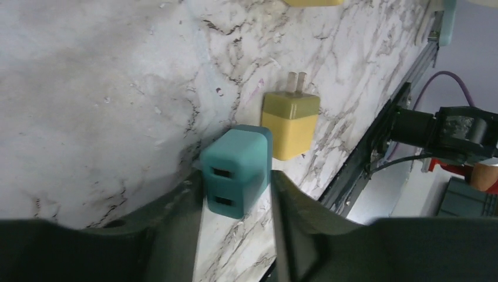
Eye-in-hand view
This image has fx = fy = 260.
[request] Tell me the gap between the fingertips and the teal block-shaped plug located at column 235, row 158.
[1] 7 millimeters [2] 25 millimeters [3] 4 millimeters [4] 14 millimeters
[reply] 2
